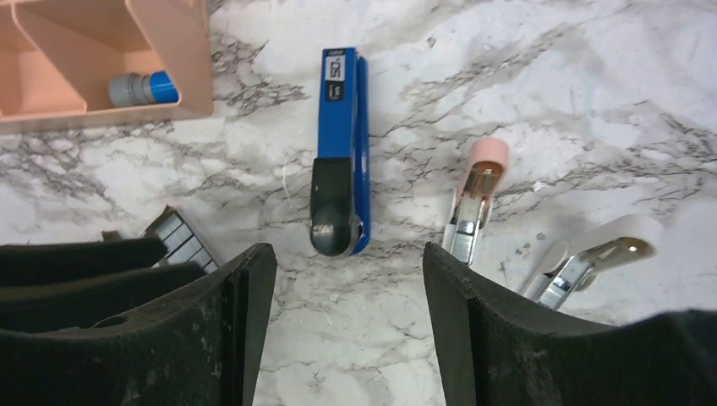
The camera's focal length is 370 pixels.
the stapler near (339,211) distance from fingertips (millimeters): 85
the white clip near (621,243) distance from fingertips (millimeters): 162
